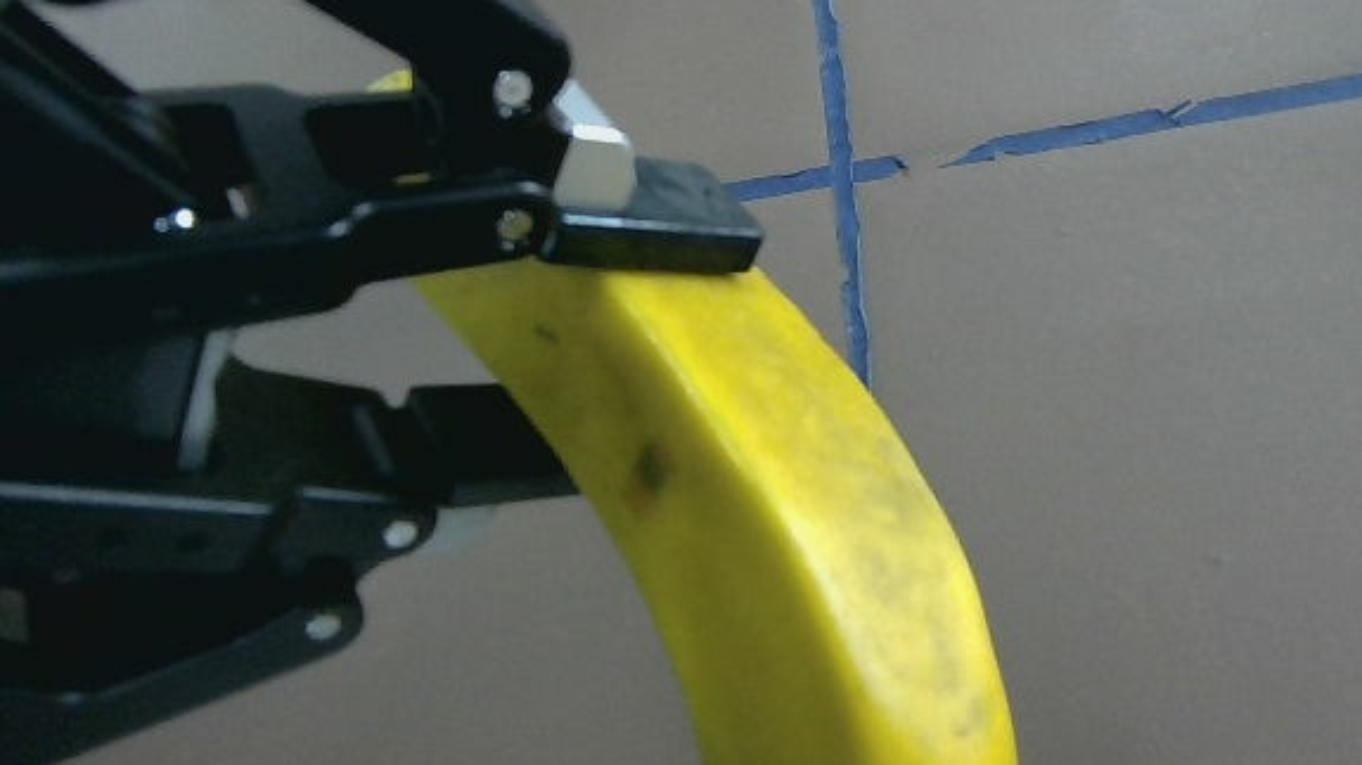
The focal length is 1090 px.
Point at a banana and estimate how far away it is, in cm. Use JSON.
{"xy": [787, 541], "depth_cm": 11.7}
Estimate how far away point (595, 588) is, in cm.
39.0
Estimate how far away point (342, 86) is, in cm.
53.2
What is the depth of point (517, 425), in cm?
15.4
